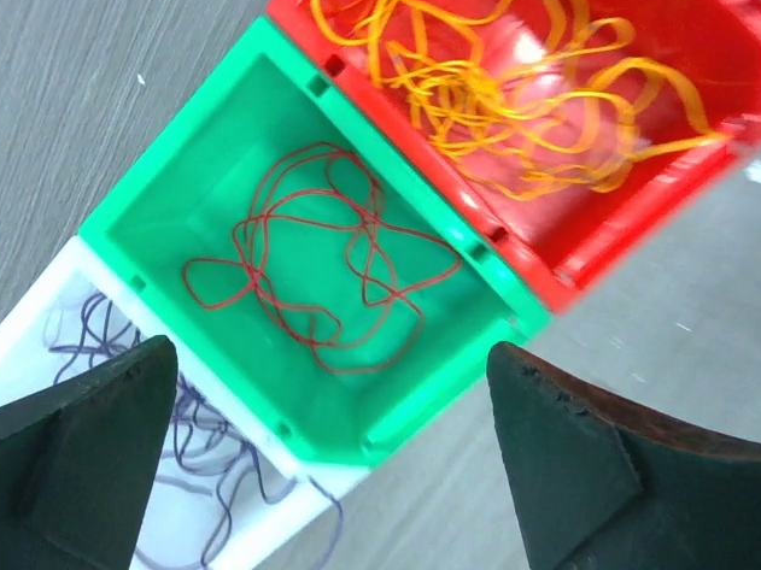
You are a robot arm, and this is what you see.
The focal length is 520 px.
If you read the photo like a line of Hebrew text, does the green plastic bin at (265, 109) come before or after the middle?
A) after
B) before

A

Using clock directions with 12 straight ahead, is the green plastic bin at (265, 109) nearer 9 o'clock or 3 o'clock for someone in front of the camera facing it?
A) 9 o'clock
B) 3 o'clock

B

